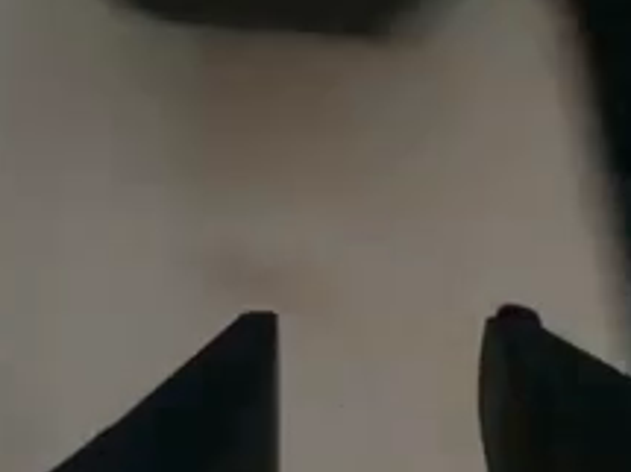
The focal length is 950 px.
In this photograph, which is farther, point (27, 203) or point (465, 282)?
point (465, 282)

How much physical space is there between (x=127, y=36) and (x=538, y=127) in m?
0.158

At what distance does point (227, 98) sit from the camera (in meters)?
0.319

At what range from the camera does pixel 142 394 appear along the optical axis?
10.92 inches

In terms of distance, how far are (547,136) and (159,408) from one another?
30.8 centimetres

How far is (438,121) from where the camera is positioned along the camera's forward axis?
348mm

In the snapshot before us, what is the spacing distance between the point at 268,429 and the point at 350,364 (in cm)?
21.0

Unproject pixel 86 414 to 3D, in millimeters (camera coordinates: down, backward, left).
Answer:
(50, -269, 65)

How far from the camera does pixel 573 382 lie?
0.275 ft

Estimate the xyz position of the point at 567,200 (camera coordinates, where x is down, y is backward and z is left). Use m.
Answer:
(-0.014, -0.357, -0.094)

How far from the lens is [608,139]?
373mm

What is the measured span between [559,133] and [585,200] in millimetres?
28

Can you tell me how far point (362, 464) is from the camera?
0.966ft

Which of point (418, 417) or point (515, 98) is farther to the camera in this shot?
point (515, 98)

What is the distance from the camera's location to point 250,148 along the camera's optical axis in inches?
12.47

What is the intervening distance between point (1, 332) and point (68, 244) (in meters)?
0.033

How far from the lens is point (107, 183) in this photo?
29.4 cm

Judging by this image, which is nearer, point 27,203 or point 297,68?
point 27,203

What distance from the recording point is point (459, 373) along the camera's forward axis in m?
0.317

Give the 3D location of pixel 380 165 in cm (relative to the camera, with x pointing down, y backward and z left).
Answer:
(-2.5, -33.3, -2.2)

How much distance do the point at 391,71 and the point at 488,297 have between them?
0.293 feet
